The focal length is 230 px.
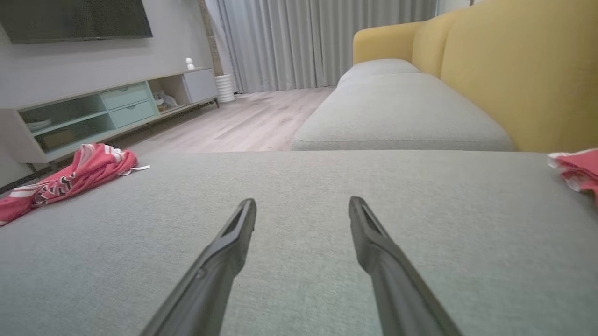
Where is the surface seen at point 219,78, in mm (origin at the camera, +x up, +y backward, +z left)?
(1472, -3104, 1086)

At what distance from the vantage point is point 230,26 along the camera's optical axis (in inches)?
136.61

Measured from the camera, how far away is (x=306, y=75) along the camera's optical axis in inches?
139.15

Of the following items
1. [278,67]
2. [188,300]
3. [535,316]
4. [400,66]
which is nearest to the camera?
[188,300]

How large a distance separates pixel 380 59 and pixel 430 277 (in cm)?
279.7

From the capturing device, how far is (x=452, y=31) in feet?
3.814

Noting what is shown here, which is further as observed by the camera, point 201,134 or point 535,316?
point 201,134

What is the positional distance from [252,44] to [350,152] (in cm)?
384.2

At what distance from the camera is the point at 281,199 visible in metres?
0.298

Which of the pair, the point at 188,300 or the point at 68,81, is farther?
the point at 68,81

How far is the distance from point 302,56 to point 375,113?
3259mm

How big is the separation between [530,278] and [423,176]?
0.535 ft

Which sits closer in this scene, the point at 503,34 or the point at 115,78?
the point at 503,34

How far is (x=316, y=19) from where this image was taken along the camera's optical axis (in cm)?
312.9

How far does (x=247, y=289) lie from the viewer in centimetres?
19.8

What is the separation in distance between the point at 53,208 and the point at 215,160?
0.288 m

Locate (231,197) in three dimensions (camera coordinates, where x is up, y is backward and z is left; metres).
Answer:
(-0.014, -0.320, 0.094)

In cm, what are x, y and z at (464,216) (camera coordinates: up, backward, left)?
(-3.1, -23.4, -17.0)

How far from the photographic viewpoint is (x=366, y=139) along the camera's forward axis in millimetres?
592

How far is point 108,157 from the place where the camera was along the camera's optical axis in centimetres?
45.5

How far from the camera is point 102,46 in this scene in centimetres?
199.1

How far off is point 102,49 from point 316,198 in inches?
109.52

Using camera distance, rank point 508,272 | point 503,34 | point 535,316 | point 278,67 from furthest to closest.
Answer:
point 278,67, point 503,34, point 508,272, point 535,316
